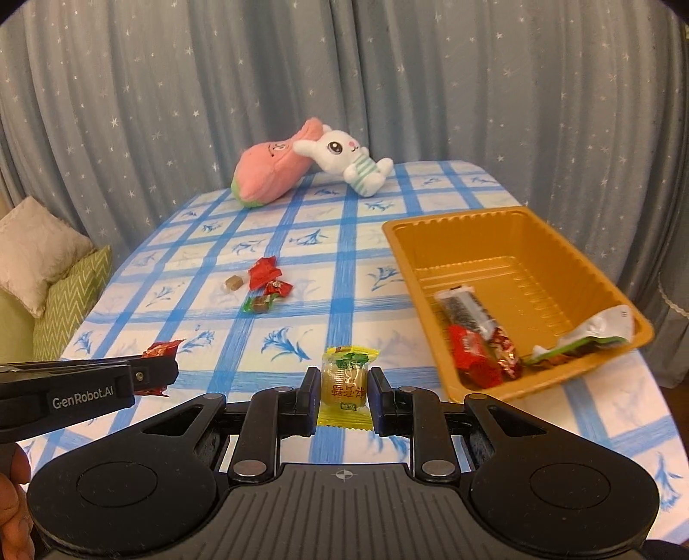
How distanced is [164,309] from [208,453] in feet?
1.40

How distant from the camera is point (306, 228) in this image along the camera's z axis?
1.763ft

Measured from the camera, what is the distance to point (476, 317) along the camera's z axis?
0.30 m

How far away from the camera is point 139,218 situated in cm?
92.1

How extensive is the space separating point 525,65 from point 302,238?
2.465ft

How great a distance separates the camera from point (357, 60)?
0.64 meters

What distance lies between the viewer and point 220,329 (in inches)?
14.74

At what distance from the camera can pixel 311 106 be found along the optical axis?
688 millimetres

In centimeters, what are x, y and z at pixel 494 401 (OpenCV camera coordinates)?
(4.4, 3.0, 8.3)

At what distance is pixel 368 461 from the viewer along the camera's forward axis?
22.7 centimetres

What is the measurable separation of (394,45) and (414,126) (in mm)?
220

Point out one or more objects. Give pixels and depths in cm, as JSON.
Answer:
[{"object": "pink plush", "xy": [269, 172], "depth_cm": 59.0}, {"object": "white rabbit toy", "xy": [349, 160], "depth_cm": 56.6}, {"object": "yellow candy", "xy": [346, 379], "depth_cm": 13.2}, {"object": "orange tray", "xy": [581, 258], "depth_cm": 27.8}]

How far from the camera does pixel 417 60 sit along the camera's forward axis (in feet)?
2.11

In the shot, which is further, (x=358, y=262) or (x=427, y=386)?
(x=358, y=262)

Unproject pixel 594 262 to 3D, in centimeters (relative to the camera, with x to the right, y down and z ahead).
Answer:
(92.7, -13.1, 92.4)

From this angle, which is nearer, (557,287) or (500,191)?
(557,287)

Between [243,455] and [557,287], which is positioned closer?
[243,455]

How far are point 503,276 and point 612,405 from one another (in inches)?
8.42
